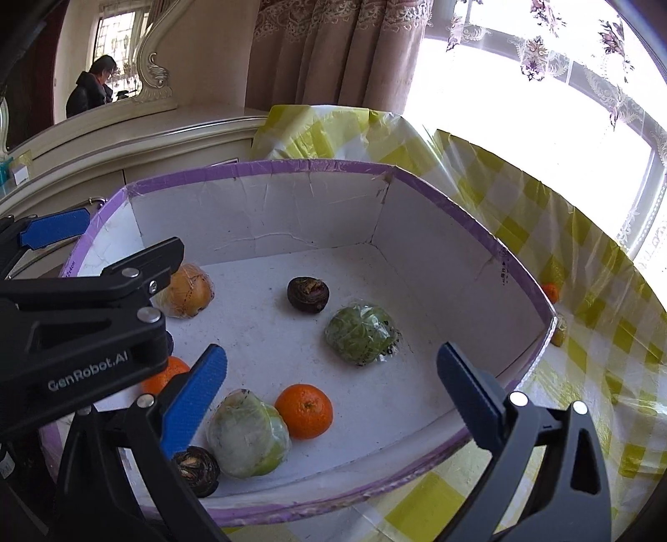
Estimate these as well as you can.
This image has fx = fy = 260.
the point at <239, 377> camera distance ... 19.4 centimeters.
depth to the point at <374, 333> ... 20.9 centimeters.
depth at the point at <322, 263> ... 31.1 centimeters.
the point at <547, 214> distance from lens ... 33.3 centimeters.
